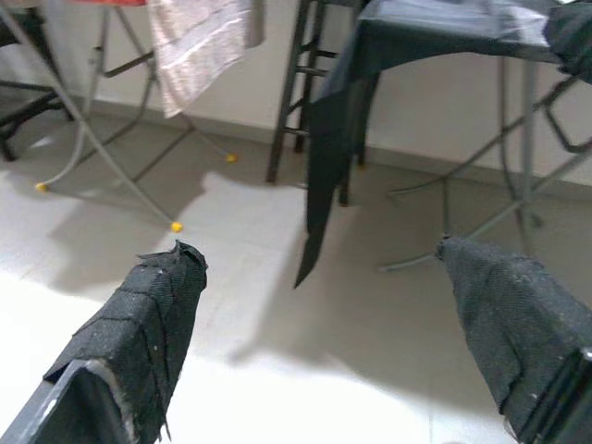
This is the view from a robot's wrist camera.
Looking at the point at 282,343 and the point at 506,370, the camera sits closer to the point at 506,370.
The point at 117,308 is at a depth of 6.6 cm.
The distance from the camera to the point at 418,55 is 58.6 cm.
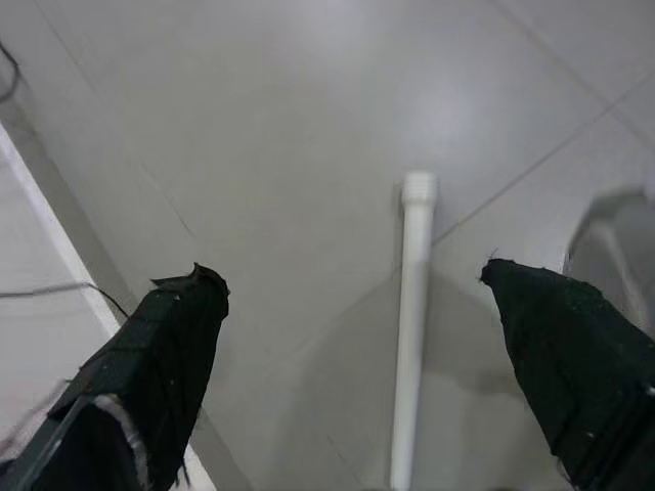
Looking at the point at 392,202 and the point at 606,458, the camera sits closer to the point at 606,458.
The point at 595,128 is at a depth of 52.8 cm.
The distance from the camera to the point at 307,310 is 58.2 cm.
